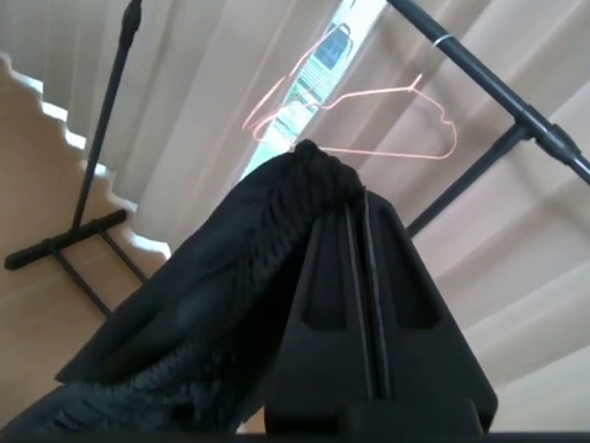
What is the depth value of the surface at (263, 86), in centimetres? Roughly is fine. 101 centimetres
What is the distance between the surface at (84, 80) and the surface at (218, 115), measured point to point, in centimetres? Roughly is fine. 67 centimetres
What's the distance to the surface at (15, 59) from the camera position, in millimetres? 1718 millimetres
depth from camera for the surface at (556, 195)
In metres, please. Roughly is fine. 0.72 metres
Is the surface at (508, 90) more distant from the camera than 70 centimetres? no
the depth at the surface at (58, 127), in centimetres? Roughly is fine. 171 centimetres
